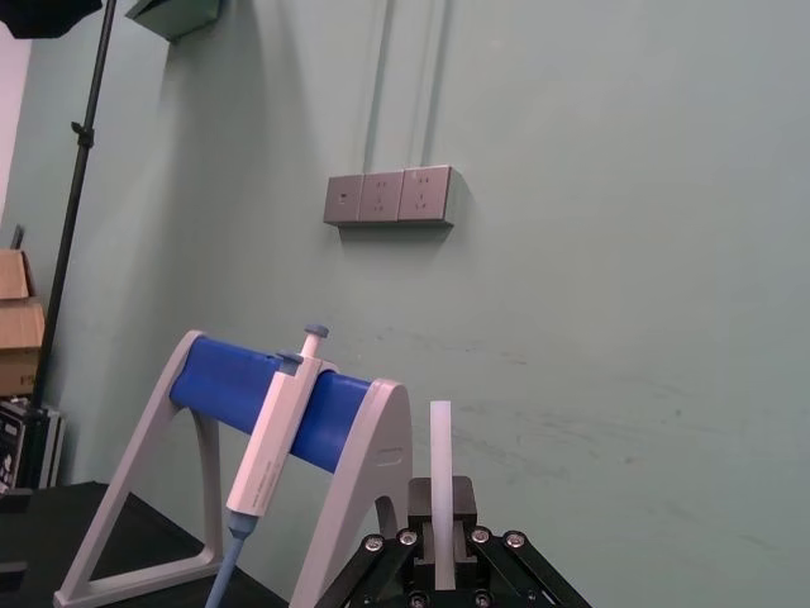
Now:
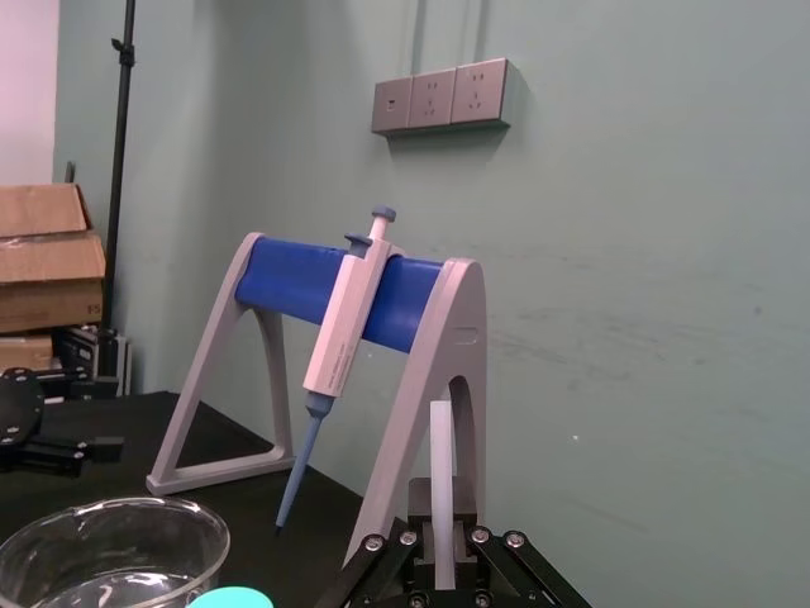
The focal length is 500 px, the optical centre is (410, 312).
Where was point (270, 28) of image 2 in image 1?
[232, 117]
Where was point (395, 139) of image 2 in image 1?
[346, 230]
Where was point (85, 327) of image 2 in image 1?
[15, 399]
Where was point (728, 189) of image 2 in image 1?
[647, 297]
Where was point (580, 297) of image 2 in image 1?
[518, 392]
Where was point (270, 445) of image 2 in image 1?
[200, 545]
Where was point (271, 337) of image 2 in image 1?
[206, 435]
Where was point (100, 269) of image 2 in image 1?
[38, 339]
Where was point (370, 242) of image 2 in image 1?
[300, 360]
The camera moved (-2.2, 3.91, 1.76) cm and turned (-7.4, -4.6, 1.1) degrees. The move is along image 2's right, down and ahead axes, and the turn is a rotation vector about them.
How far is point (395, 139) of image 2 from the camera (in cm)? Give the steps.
Same point in image 1: (346, 230)
Lens distortion: small
With the camera's turn undone = (346, 230) rotated by (7.4, 4.6, -1.1) degrees = (383, 164)
Disparity in y = 164 - 139 = 25 px
Pixels from centre = 164 - 312 = -148 px
Depth = (focal length × move down - pixels from centre × move ahead) / disparity = (500 × 3.91 - (-148) × 1.76) / 25 = (1955 - (-260.48)) / 25 = 2215.48 / 25 = 88.6 cm
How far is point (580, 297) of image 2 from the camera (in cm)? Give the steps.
Same point in image 1: (518, 392)
Lens distortion: small
With the camera's turn undone = (518, 392) rotated by (7.4, 4.6, -1.1) degrees = (560, 325)
Disparity in y = 325 - 297 = 28 px
Pixels from centre = 325 - 312 = 13 px
Depth = (focal length × move down - pixels from centre × move ahead) / disparity = (500 × 3.91 - 13 × 1.76) / 28 = (1955 - 22.88) / 28 = 1932.12 / 28 = 69.0 cm
